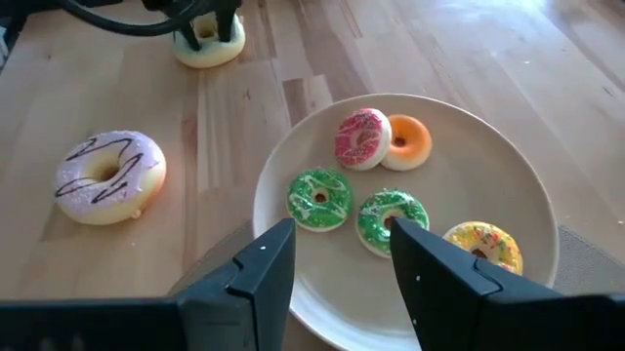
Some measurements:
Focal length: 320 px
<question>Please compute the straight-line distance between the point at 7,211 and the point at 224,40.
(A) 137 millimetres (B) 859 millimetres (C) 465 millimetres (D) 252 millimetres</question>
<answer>D</answer>
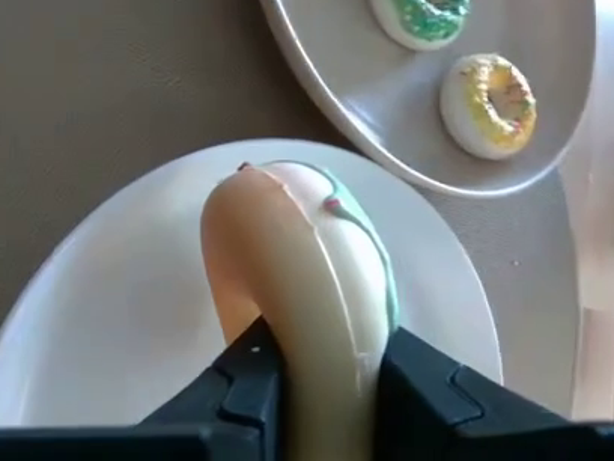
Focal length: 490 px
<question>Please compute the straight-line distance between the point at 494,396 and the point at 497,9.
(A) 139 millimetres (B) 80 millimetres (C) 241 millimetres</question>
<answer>C</answer>
